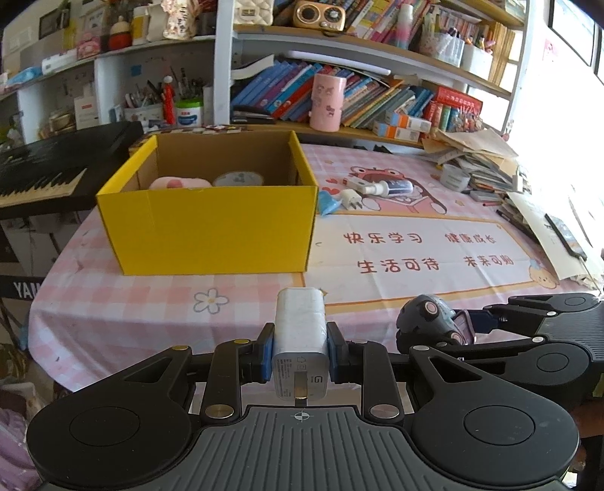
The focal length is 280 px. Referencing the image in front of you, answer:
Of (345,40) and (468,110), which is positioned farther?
(468,110)

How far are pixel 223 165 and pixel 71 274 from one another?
297 millimetres

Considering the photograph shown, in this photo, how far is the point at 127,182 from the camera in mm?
299

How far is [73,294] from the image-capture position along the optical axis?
0.267 m

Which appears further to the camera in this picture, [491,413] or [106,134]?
[106,134]

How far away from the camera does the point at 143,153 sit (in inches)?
13.37

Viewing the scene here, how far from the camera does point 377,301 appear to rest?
32.6 centimetres

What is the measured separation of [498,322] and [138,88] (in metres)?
1.150

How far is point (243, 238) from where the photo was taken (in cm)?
29.9

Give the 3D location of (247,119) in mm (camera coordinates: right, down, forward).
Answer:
(-158, -397, 713)

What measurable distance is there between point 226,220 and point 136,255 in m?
0.123

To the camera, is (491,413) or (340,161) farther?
(340,161)

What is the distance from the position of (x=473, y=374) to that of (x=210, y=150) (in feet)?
1.507

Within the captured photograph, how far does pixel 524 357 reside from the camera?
102 millimetres

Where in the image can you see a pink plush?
(177, 183)

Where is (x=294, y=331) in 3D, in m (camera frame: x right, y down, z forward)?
(-0.004, 0.032, 0.124)

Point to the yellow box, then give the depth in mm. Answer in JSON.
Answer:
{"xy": [211, 227], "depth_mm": 281}

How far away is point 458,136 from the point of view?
0.712 metres

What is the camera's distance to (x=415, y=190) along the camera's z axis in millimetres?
589
